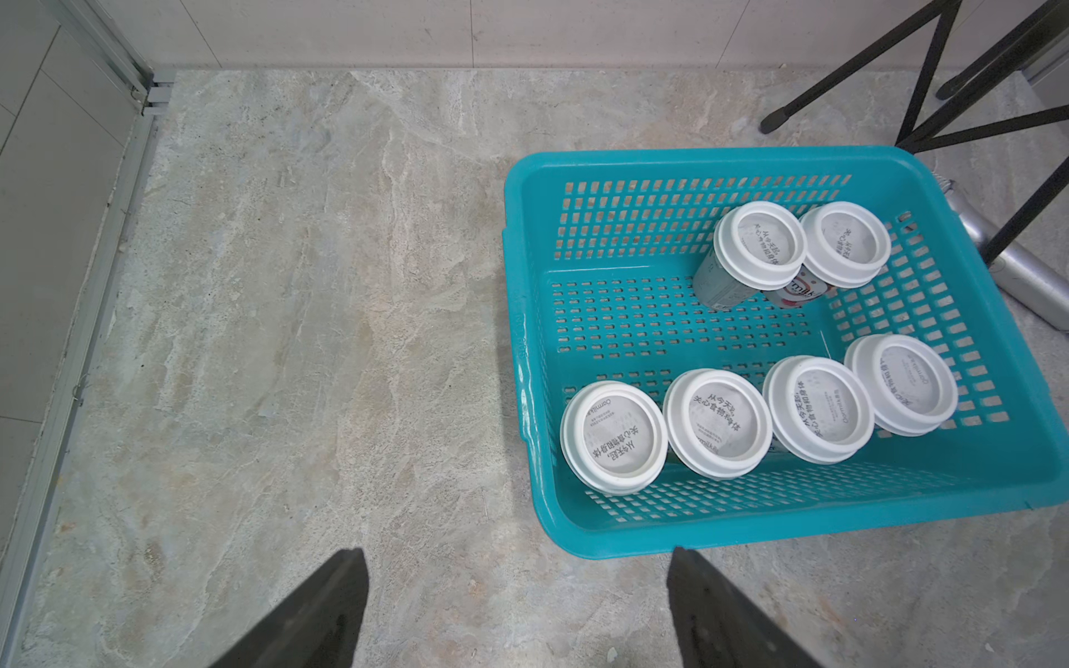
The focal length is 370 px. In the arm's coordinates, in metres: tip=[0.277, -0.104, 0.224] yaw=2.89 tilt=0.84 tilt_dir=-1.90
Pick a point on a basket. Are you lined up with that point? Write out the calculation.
Basket: pixel (695, 157)
Where the gripper would land if lowered vertically: (498, 521)
Gap right in the picture ~ 0.146 m
Gap up in the picture ~ 0.245 m
Picture right, in the arm's axes = (cos(yaw), sin(yaw)) = (cos(2.89), sin(2.89)) = (-0.969, 0.249)
Picture up, in the arm's axes = (-sin(yaw), cos(yaw)) = (-0.249, -0.969)
Move = gap right * picture right + gap up * picture up = 0.146 * (-0.969, 0.249) + 0.245 * (-0.249, -0.969) = (-0.202, -0.201) m
New position = tip + move = (0.277, -0.104) + (-0.202, -0.201) = (0.075, -0.305) m
Length of the move = sqrt((-0.202)**2 + (-0.201)**2) = 0.285 m
Lined up (within 0.02 m)? 0.285 >= 0.02, so no
